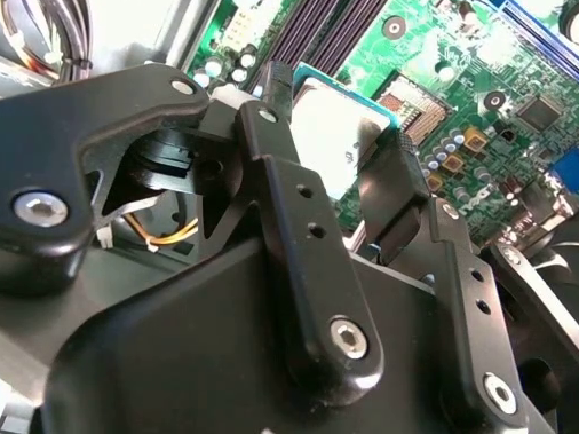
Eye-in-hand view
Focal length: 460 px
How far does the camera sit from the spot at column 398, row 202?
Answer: 141 millimeters
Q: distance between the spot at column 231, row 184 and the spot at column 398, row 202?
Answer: 54 millimeters
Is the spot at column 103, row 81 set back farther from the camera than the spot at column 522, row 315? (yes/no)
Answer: No
